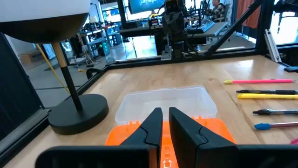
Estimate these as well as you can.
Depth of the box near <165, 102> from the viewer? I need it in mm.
Approx. 411 mm
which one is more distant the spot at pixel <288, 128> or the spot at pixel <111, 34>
The spot at pixel <111, 34>
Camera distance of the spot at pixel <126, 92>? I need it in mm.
Approx. 517 mm
